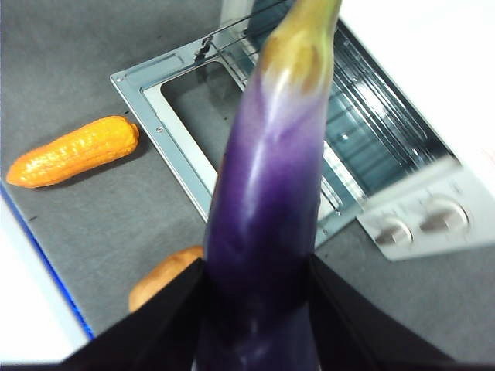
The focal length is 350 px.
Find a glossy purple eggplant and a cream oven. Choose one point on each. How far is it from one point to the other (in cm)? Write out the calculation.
Glossy purple eggplant: pixel (267, 194), depth ≈ 9.5 cm
Cream oven: pixel (433, 178), depth ≈ 29.6 cm
Offset in the image plane ≈ 14.8 cm
Depth offset = 29.6 - 9.5 = 20.1 cm
Straight-line distance = √(offset in the image plane² + depth offset²) = √(14.8² + 20.1²) = 25.0 cm
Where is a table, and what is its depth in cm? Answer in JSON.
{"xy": [70, 54], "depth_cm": 44.1}
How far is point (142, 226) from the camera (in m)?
0.394
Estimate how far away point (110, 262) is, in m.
0.375
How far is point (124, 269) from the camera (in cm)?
37.6
